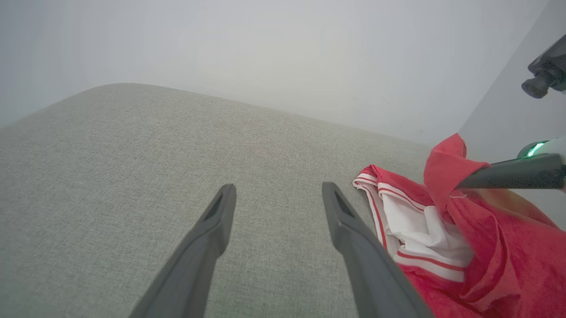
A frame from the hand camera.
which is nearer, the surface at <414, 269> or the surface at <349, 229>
the surface at <349, 229>

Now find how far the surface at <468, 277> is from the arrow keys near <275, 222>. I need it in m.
not in view

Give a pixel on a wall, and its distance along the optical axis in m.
<283, 53>, 0.563 metres

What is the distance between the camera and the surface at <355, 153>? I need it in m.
0.342 metres

